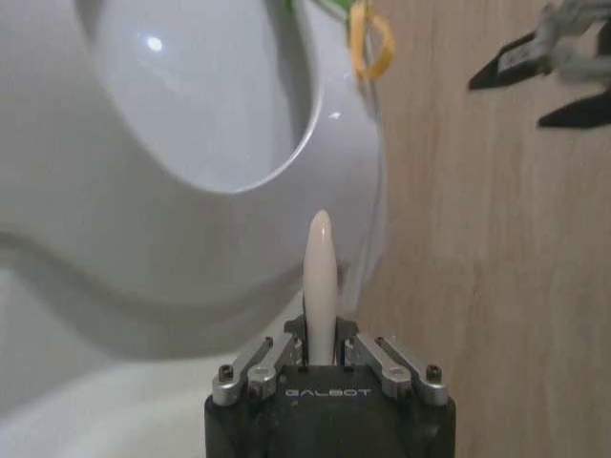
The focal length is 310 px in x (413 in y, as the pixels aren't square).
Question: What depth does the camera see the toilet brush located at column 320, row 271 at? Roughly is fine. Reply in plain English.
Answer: The distance from the camera to the toilet brush located at column 320, row 271 is 0.18m.

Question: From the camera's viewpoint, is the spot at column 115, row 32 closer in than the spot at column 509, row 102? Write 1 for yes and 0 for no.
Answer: 1

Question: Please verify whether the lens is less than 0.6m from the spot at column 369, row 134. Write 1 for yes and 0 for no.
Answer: 1

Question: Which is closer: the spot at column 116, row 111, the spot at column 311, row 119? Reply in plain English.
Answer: Of the spot at column 116, row 111 and the spot at column 311, row 119, the camera is closer to the spot at column 116, row 111.

